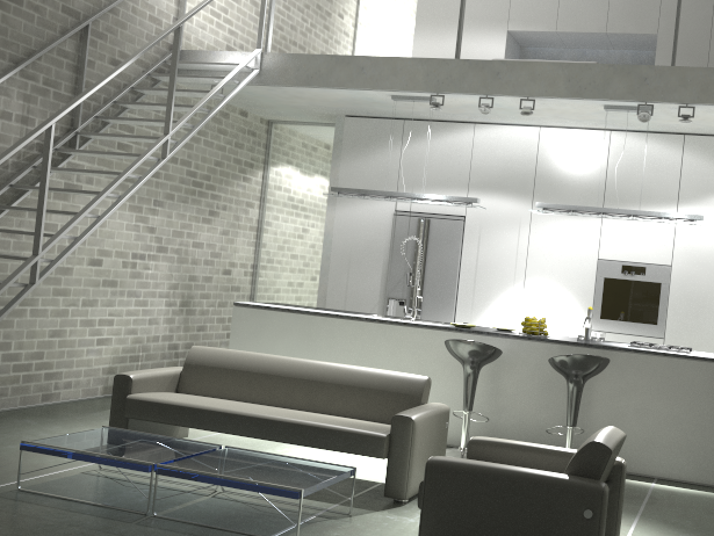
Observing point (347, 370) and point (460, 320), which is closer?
point (347, 370)

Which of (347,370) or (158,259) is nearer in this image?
(347,370)

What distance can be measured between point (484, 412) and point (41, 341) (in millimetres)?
3651

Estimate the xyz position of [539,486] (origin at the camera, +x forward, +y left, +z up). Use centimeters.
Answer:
(456, -81, -98)

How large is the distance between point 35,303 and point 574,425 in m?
4.35

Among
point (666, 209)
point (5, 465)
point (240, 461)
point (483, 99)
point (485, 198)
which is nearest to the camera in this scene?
point (240, 461)

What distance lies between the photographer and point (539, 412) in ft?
26.9

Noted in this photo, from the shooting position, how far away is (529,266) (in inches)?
401

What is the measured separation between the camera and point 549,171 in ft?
33.3

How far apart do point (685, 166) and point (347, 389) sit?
457cm

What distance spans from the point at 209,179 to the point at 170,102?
2563mm

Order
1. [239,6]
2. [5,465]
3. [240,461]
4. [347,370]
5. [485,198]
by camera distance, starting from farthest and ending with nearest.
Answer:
[239,6]
[485,198]
[347,370]
[5,465]
[240,461]

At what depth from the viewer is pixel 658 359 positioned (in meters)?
7.88

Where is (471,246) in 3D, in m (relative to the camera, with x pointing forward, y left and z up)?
(10.39, -1.17, 0.22)

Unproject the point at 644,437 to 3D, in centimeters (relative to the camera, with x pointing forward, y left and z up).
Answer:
(790, -223, -132)

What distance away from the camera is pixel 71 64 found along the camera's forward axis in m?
8.52

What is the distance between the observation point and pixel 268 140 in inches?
471

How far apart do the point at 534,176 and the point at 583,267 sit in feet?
3.37

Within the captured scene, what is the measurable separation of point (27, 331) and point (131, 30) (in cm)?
284

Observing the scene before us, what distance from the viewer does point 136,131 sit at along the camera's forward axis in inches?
373

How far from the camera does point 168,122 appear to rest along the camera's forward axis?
8271 millimetres

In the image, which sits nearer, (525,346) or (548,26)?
(525,346)

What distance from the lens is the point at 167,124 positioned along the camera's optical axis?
8.27 meters
